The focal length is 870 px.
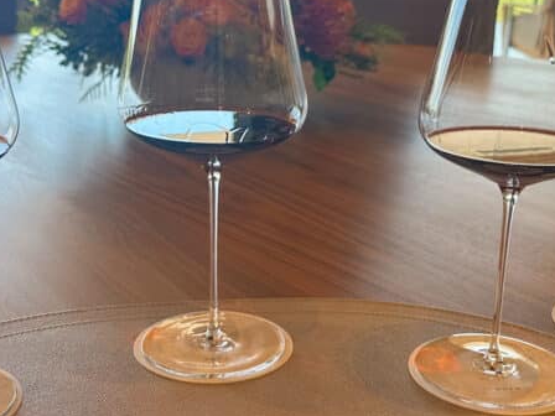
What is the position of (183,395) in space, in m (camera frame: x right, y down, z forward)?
(-0.07, 0.15, 0.68)

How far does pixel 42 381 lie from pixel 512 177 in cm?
41

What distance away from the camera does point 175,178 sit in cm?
125

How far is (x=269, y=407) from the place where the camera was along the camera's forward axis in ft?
2.18

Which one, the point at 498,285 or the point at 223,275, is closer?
the point at 498,285

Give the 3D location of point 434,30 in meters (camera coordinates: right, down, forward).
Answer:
(0.53, -0.60, 2.93)

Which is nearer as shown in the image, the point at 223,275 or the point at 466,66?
the point at 466,66

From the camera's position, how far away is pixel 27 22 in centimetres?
160

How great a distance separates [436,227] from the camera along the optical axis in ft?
3.52

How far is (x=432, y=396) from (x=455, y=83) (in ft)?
0.83

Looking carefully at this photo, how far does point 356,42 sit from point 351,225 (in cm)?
66

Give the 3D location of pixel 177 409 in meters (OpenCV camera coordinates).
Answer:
(-0.08, 0.15, 0.66)

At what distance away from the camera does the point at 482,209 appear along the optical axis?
1.14 m

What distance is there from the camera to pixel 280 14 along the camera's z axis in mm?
721

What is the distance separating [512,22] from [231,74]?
0.90ft

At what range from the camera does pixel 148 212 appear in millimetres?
1102

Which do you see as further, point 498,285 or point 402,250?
point 402,250

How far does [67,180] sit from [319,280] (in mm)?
477

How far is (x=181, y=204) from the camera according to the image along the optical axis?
113 centimetres

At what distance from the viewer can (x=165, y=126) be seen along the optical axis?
75cm

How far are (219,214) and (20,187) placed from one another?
29 cm
